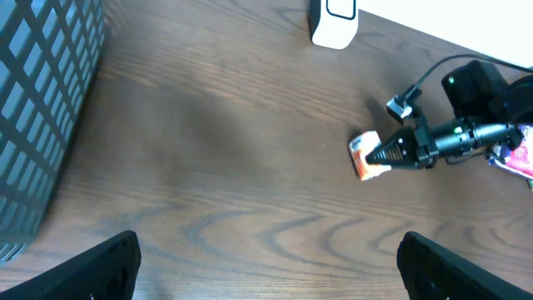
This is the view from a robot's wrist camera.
(1) How far is the pack at pixel (361, 156) from my fingertips?
1: 71.1 cm
2: 41.6 cm
Solution: 2
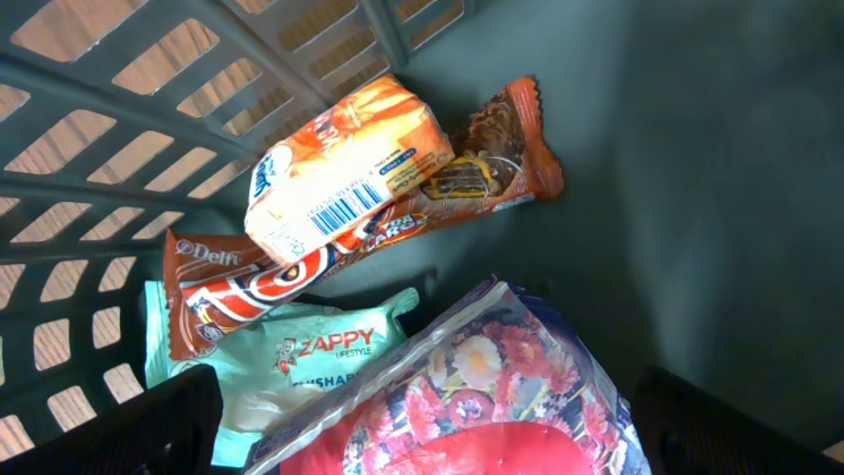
(2) How far is the printed barcode at pixel (336, 209) from my fingertips?
1: 7.7 cm
2: 3.9 cm
Solution: 1
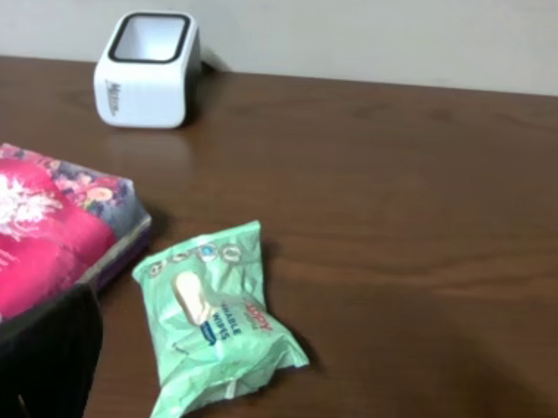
(3) How far is the green snack packet at pixel (215, 316) from my fingertips?
1: 65.5 cm
2: 16.9 cm
3: 33.2 cm
Solution: 2
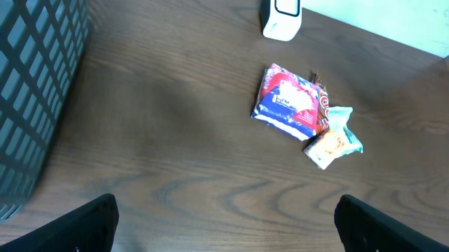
(4) How far is the purple-and-red packet at pixel (288, 101) from my fingertips?
1: 38.6 cm
2: 68.2 cm
3: 21.9 cm
4: 12.4 cm
Solution: 1
